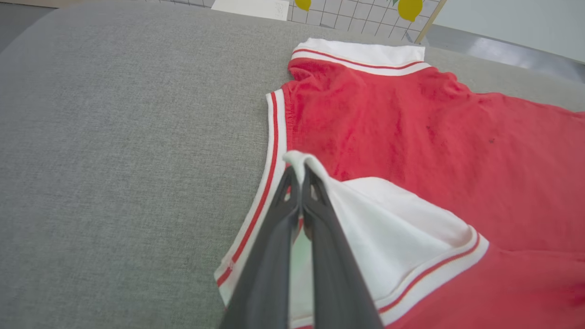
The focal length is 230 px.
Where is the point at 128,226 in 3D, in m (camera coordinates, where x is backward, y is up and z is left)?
(-0.147, -0.041, 0.108)

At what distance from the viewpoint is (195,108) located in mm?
194

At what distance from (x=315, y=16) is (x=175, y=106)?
72.0 cm

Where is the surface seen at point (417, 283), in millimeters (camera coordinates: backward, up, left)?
(-138, -73, -76)

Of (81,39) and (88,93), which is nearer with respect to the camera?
(88,93)

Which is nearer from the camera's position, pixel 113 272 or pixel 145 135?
pixel 113 272

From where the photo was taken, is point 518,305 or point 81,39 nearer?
point 518,305

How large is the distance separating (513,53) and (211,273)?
1.450 metres

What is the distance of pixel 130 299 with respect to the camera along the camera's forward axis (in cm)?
13.1

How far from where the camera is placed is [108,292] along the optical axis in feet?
0.429

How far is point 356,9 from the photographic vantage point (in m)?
0.699

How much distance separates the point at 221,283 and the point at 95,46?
0.270 m

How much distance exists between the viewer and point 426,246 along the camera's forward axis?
142mm

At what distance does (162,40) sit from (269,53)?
11.6 cm

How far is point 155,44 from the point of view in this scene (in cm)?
22.9

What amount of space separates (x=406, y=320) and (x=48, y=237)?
0.232m

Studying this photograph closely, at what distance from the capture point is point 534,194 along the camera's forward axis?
198 millimetres

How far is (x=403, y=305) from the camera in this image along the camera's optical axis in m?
0.134

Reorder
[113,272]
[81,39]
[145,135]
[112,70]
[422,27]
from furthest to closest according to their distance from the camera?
1. [422,27]
2. [81,39]
3. [112,70]
4. [145,135]
5. [113,272]

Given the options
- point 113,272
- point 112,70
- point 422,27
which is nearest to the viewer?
point 113,272

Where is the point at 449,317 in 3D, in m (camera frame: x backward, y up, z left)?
(-0.139, -0.096, -0.098)

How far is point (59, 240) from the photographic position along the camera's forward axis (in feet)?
0.457

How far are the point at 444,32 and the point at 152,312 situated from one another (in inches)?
48.93
